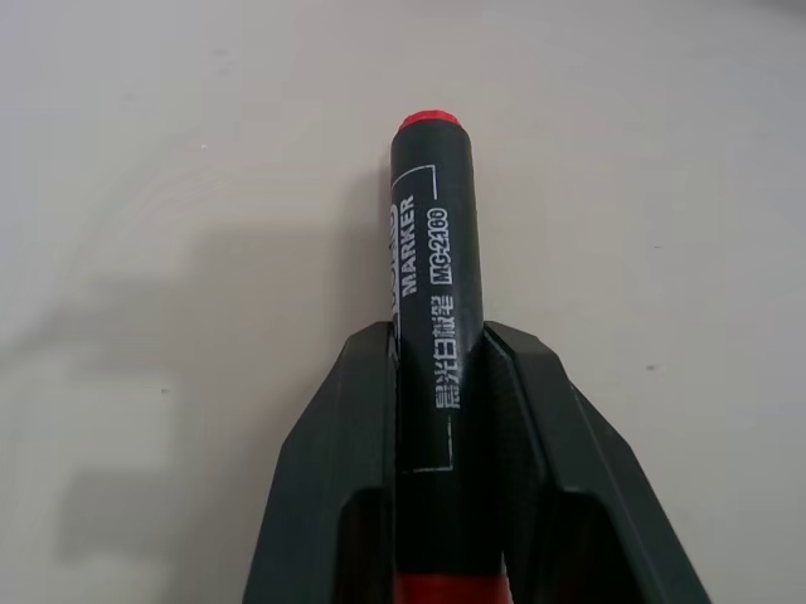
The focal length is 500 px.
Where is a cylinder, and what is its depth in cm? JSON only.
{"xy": [446, 531], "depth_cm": 7.6}
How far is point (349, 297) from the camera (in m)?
0.11
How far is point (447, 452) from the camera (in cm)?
7.9
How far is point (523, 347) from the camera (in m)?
0.08
